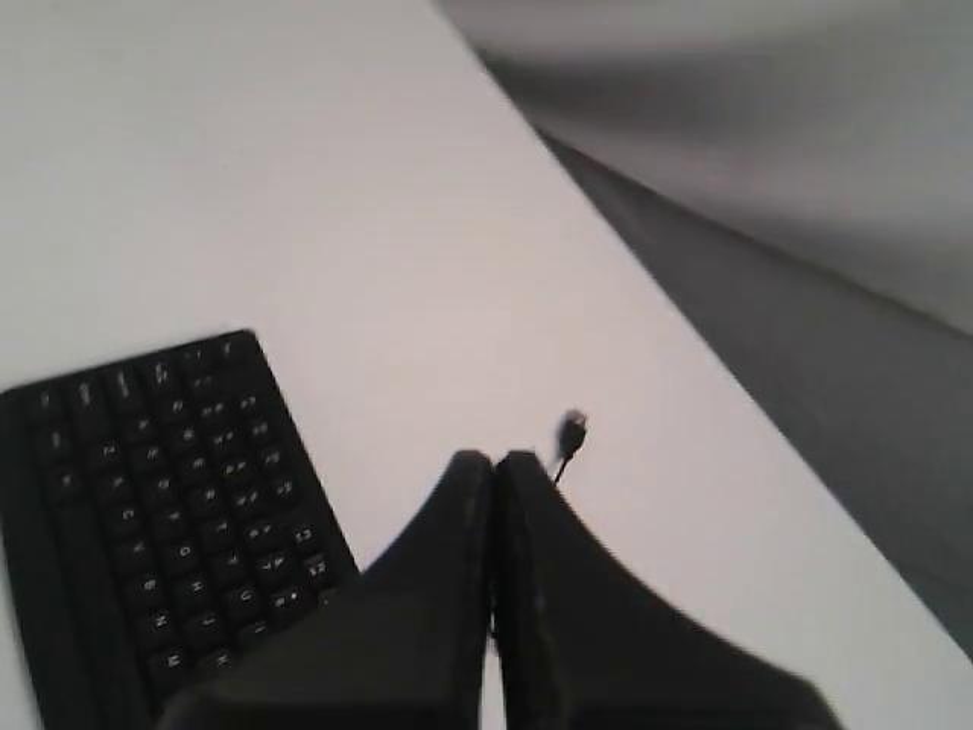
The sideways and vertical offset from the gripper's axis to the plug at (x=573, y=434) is 0.064 m right and 0.170 m down.
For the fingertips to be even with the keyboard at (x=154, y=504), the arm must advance 0.233 m.
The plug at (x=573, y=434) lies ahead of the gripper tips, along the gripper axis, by 0.357 m.
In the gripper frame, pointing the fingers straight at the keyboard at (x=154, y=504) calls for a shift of 0.168 m left and 0.143 m down.
